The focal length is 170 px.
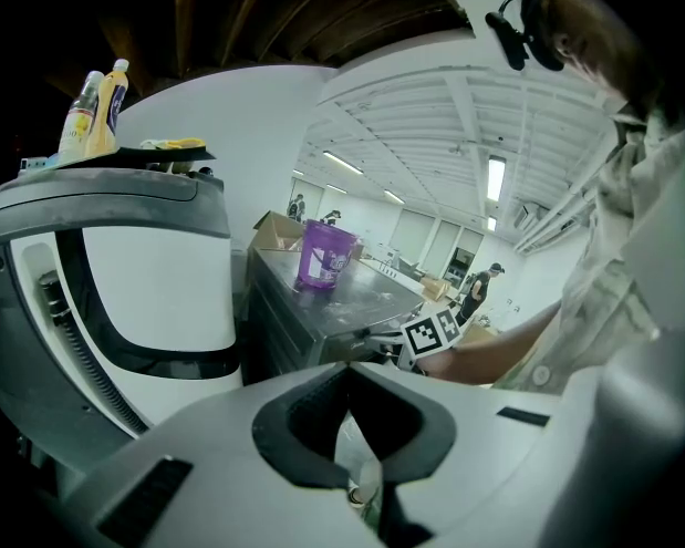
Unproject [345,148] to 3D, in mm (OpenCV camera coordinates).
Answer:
(64, -2808, 3259)

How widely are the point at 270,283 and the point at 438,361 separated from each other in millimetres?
492

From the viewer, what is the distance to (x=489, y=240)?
365.2 centimetres

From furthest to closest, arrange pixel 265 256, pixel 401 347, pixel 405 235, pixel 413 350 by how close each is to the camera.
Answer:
pixel 405 235
pixel 265 256
pixel 401 347
pixel 413 350

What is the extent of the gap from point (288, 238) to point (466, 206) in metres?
4.210

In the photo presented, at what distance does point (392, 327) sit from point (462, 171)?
316.4cm

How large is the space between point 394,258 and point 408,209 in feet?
5.489

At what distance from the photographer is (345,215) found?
5.481 meters

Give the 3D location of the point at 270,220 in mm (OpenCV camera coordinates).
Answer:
(-513, -382, 1117)

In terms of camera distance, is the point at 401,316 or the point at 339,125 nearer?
the point at 401,316

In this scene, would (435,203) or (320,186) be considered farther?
(320,186)

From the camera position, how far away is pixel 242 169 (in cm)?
112.8

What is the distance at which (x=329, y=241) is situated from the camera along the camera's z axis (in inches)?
17.50

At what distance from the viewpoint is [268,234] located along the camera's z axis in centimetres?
109.0

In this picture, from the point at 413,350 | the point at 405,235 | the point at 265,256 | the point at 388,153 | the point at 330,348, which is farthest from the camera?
the point at 405,235

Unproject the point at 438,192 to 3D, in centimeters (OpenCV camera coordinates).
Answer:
(227.9, -197.2, 343.6)

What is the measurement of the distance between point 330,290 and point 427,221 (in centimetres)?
510.0

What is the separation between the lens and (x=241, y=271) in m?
1.024

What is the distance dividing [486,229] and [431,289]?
247.3 centimetres

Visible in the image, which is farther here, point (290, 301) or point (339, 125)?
point (339, 125)

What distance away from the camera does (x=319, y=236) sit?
0.442 m

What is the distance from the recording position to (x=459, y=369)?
0.706ft

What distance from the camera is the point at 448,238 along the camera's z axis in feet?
14.221
